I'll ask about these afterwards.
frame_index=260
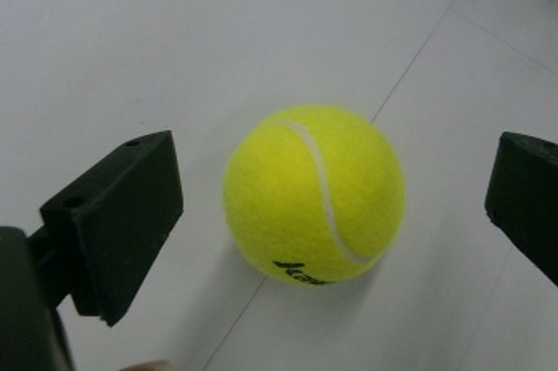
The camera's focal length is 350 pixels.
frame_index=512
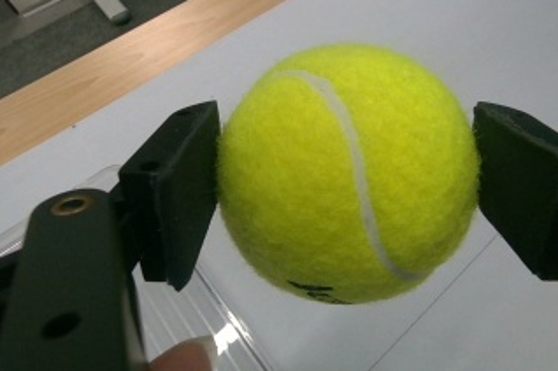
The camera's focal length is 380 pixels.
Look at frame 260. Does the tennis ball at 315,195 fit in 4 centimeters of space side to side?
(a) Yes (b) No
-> b
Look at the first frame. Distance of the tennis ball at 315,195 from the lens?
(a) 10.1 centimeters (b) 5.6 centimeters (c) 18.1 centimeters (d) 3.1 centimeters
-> a
